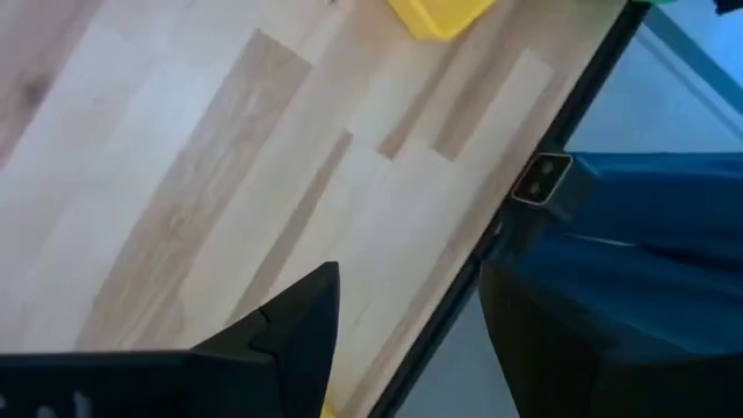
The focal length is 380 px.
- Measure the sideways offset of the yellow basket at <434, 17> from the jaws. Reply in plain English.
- Taken left-right from the claw, the yellow basket at <434, 17> is located 28 mm to the right.
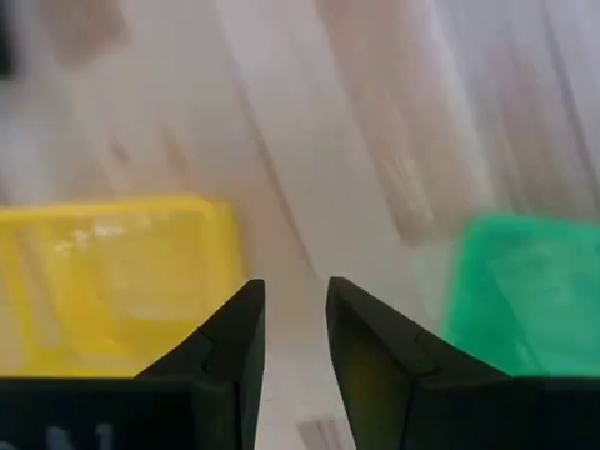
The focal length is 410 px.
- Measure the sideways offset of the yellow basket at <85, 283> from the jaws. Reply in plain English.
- Taken left-right from the claw, the yellow basket at <85, 283> is located 119 mm to the left.
